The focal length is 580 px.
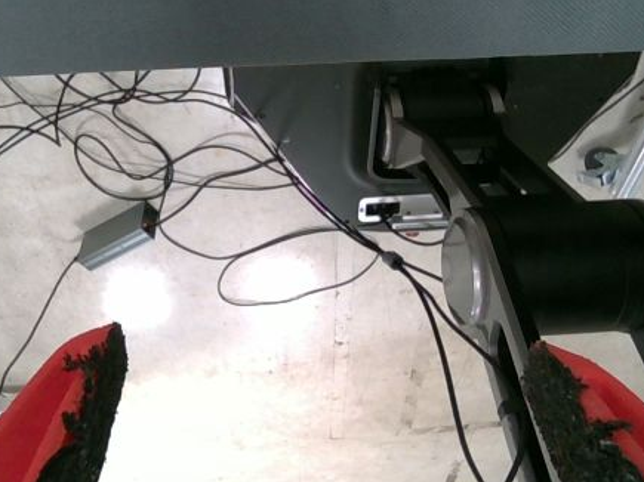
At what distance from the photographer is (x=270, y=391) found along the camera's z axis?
2042mm

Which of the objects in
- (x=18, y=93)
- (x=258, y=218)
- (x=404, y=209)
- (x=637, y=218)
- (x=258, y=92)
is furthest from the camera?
(x=258, y=218)

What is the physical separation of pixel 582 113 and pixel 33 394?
1.020m

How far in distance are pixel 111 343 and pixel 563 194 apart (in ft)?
1.989

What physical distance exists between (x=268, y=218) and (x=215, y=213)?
135 mm

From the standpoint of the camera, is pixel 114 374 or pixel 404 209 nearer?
pixel 114 374

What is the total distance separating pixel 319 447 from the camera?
2382mm

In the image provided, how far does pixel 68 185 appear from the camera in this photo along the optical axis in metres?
1.320

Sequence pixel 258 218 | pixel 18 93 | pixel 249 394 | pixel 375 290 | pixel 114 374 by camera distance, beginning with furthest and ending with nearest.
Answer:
pixel 249 394 → pixel 375 290 → pixel 258 218 → pixel 18 93 → pixel 114 374

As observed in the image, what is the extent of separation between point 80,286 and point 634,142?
55.89 inches

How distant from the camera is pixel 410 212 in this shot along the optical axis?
102.3 centimetres

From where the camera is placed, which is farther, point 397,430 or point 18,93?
point 397,430

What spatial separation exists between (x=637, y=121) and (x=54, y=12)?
54.33 inches

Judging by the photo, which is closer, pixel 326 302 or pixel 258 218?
pixel 258 218

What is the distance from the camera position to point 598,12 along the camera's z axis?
19.3cm

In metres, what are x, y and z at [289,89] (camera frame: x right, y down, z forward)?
(-0.049, -0.227, 0.854)

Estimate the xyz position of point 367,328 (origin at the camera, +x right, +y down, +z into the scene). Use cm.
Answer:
(14.0, 27.4, 182.9)

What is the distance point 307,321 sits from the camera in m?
1.778

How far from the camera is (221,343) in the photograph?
5.969ft

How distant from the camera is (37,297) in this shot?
159.1cm

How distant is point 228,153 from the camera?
1.309 metres

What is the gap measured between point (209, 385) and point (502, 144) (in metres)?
1.493

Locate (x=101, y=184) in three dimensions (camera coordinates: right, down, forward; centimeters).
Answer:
(-52.5, -13.5, 132.7)
